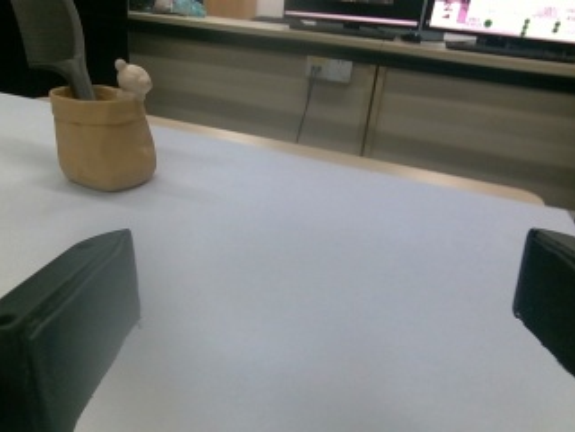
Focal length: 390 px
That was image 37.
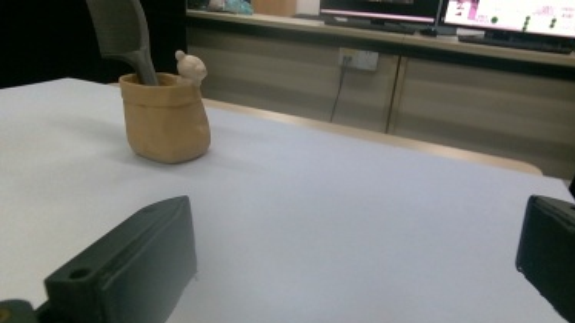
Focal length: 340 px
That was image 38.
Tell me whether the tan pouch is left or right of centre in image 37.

Left.

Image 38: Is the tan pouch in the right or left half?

Left.

